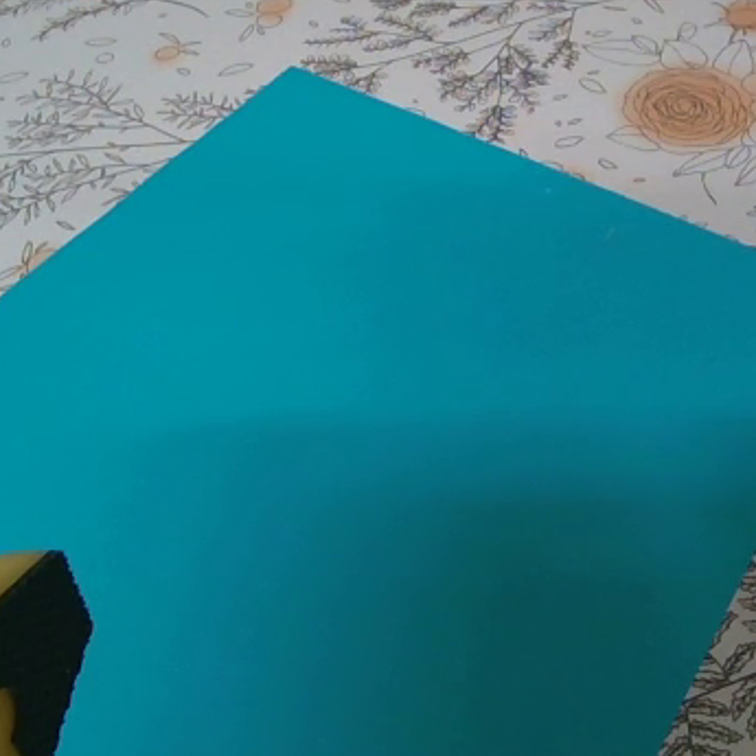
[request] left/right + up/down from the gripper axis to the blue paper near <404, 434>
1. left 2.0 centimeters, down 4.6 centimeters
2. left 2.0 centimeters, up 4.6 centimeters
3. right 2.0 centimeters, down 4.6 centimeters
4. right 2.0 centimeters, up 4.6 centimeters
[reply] 1
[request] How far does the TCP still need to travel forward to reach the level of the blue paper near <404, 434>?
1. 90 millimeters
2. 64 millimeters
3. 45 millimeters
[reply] 1
